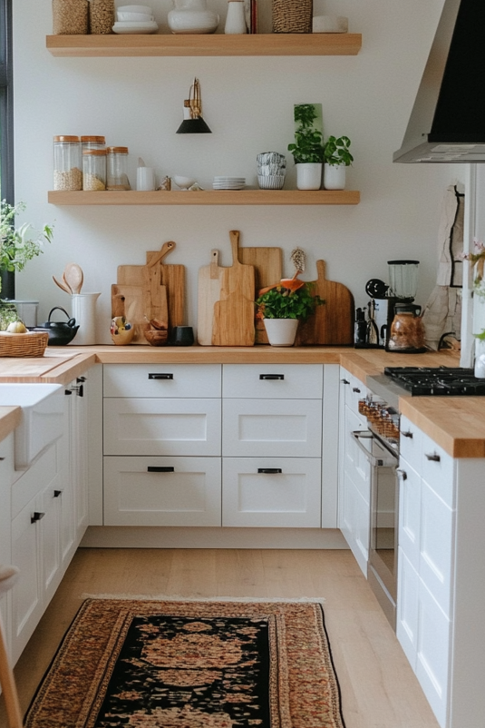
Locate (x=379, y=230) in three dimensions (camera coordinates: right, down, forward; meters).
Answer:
(0.69, -0.68, 5.23)

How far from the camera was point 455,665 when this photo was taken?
257 cm

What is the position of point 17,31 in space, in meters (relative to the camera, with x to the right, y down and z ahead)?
(-1.14, -1.69, 5.15)

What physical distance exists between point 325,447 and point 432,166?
1.57m

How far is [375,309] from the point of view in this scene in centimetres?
501

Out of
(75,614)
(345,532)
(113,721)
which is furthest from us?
(345,532)

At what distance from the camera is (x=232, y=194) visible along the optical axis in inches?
196

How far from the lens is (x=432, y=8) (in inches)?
197

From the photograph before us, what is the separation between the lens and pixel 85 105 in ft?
17.0

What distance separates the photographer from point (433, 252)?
5229mm

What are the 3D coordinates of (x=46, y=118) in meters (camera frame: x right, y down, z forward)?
(-1.00, -1.26, 5.20)

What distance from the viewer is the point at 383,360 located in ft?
14.5

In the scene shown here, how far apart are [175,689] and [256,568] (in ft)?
4.39

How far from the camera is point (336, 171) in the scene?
5.02 metres

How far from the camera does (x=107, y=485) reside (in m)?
4.63

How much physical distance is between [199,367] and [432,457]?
6.64 feet

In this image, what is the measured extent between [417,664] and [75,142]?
317 centimetres

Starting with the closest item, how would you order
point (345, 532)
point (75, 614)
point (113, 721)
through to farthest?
point (113, 721)
point (75, 614)
point (345, 532)

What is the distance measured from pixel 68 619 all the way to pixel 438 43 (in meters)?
2.41

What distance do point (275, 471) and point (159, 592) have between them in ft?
2.79

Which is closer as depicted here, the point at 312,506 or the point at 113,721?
the point at 113,721

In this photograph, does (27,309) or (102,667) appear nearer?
(102,667)
